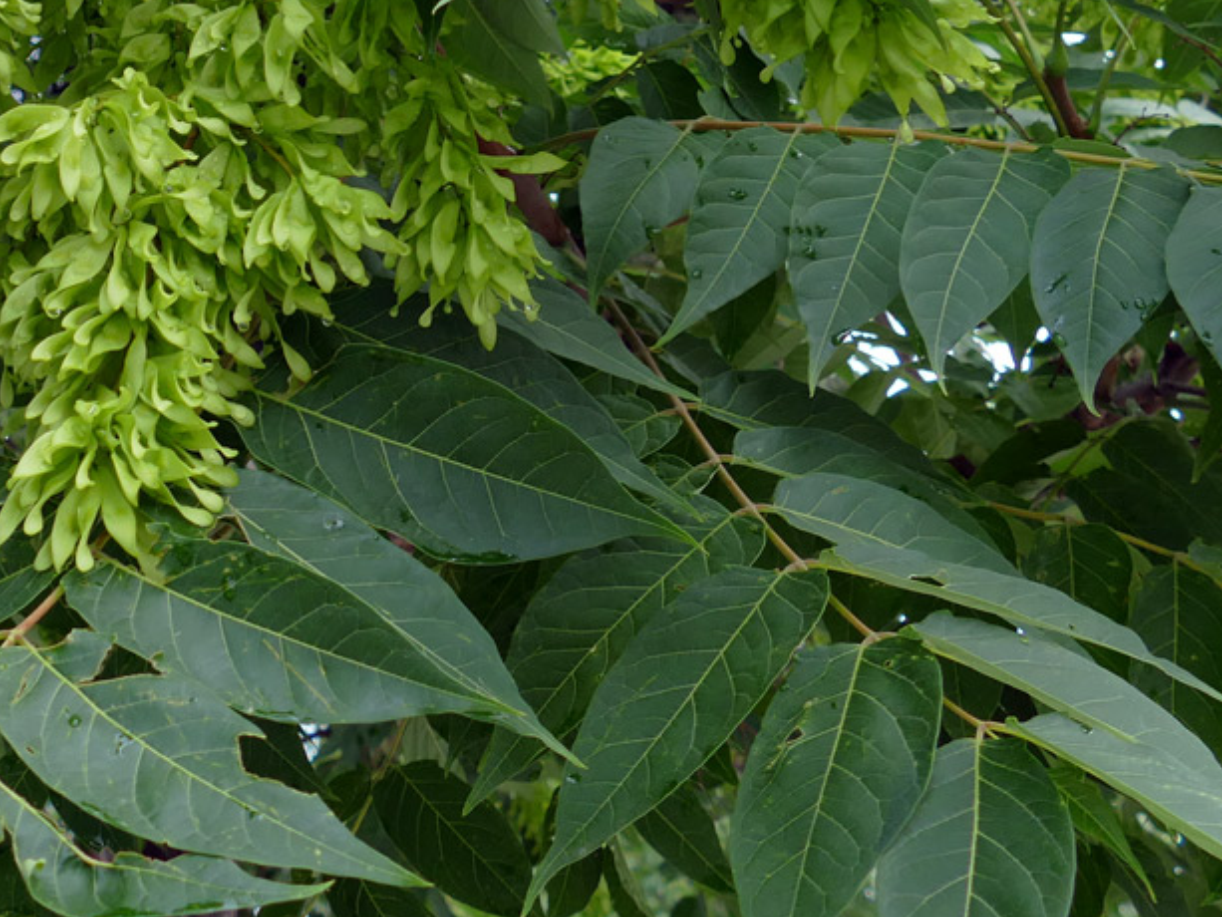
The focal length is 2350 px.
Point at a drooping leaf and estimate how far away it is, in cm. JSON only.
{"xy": [160, 770], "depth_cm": 50.4}
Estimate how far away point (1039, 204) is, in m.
0.652
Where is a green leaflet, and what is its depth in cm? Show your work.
Position in the image: (276, 638)
Opposite edges: (80, 577), (537, 722)
Apparent size = sqrt((537 - 80)^2 + (722 - 577)^2) = 479 px
Physical size: about 11.0 cm
Distance = focal length * physical size / apparent size = 2350 * 11.0 / 479 = 54.0 cm
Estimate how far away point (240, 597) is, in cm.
54.7
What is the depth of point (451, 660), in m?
0.533
